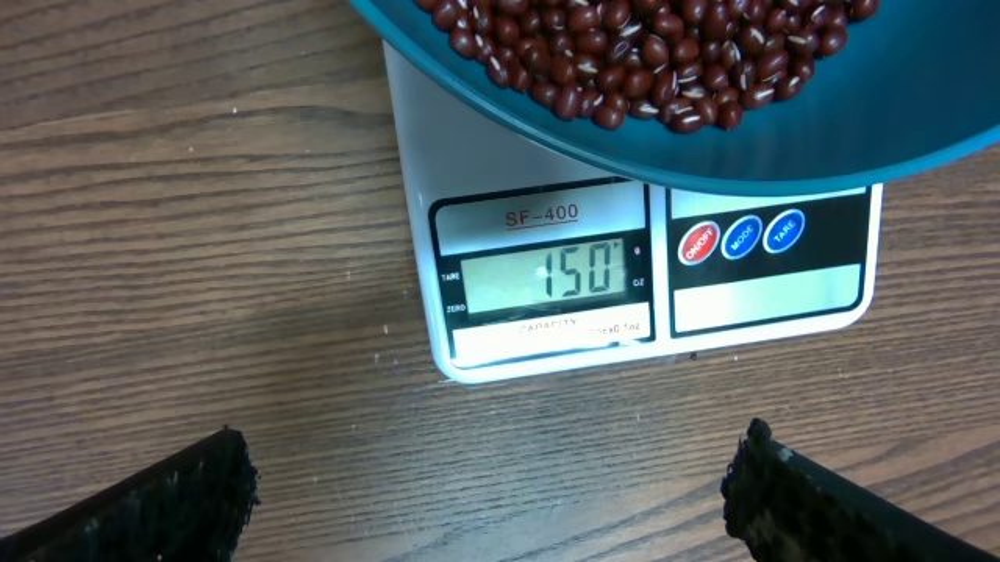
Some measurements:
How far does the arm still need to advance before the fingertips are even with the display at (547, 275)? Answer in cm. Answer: About 8 cm.
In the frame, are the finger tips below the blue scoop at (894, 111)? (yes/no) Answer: Yes.
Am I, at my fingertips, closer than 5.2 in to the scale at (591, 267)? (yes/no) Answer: yes
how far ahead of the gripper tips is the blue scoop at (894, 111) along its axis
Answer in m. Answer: Approximately 0.03 m.
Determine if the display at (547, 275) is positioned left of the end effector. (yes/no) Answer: no
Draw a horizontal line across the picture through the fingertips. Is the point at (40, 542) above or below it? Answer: The point at (40, 542) appears below the fingertips in the picture.
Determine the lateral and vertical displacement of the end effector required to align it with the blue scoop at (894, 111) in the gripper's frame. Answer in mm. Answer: The gripper should go 78 mm right and 59 mm up.
